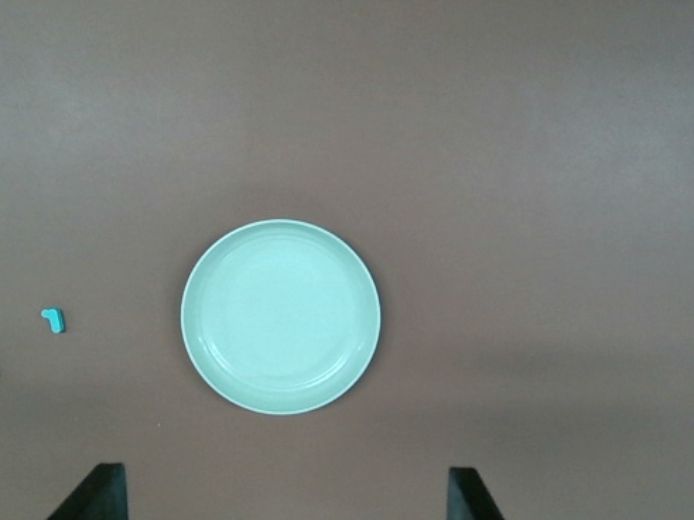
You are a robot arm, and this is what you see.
(1) Quick one: depth of point (455, 101)? Answer in a sentence.
Solution: It's 556 millimeters away.
(2) Camera distance of point (508, 40)? Tell me briefly.
Solution: Roughly 554 millimeters from the viewpoint.
(3) What depth would a depth sensor at the camera report for point (375, 290)? Tell me briefly.
Solution: Looks like 542 millimeters.
(4) What is the true 3D distance from point (385, 214) to point (601, 64)? Answer in a sentence.
Solution: I'd say 263 millimeters.
(5) Give the 3D distance separating point (508, 40) and point (574, 418). Answer in a sentence.
Solution: That's roughly 401 millimeters.
(6) What is the depth value of point (574, 418)? Tell me briefly.
Solution: Close to 591 millimeters.
(7) the depth at point (385, 214)? Tell me briefly.
Solution: 562 millimeters, roughly.
